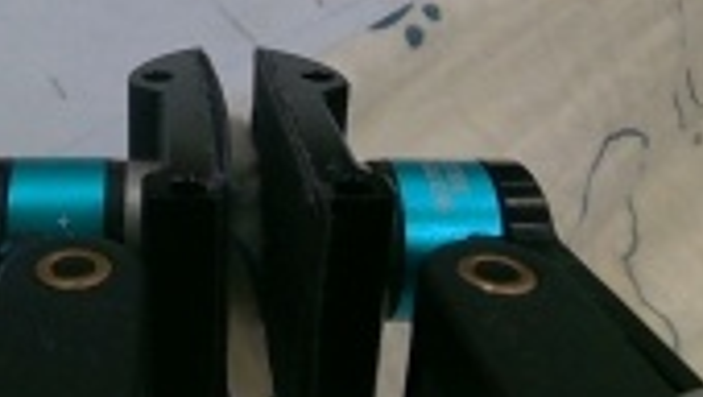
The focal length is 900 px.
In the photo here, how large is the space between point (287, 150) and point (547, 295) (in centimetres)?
2.7

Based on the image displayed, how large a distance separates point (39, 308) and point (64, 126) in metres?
0.108

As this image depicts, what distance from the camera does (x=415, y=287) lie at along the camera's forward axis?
0.076m

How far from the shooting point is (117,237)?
0.079m

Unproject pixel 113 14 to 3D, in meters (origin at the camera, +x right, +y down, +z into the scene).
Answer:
(-0.049, -0.038, 0.180)

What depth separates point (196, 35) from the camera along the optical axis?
0.609ft

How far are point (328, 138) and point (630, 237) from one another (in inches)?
5.05

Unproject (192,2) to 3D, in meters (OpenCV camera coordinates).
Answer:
(-0.034, -0.042, 0.189)

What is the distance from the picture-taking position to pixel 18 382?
0.056 metres

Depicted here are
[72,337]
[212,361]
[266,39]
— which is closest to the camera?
[72,337]

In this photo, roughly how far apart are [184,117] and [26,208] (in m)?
0.018

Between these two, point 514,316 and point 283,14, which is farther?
point 283,14

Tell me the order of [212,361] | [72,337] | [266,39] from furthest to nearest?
[266,39] → [212,361] → [72,337]

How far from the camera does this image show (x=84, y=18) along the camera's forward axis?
0.176 metres

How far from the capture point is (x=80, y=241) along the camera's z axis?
0.229ft

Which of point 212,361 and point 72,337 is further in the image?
point 212,361

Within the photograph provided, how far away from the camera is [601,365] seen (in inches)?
2.62

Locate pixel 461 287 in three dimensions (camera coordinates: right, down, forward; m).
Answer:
(0.008, 0.006, 0.073)

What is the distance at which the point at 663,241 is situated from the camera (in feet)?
0.671

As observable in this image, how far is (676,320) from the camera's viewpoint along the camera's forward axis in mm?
197

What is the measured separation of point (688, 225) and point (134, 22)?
123 millimetres

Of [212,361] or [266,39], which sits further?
[266,39]

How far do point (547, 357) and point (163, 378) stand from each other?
0.109 ft
